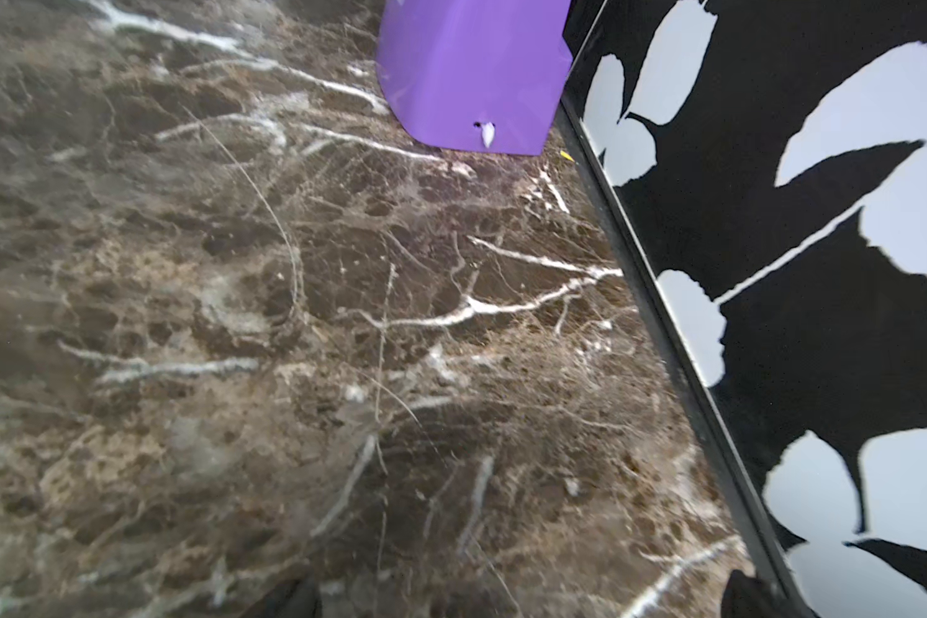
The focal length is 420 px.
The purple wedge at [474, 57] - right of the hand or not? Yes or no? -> no
